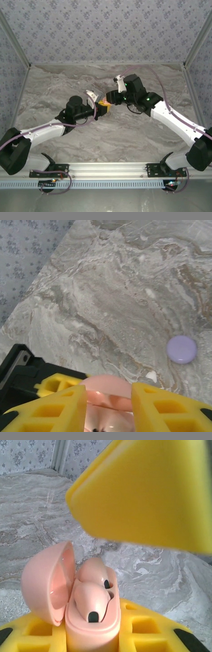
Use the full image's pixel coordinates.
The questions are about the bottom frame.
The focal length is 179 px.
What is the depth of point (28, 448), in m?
0.62
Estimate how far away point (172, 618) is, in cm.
35.4
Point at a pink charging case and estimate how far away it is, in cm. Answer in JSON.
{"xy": [92, 634], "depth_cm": 5.7}
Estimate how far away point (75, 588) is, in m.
0.07
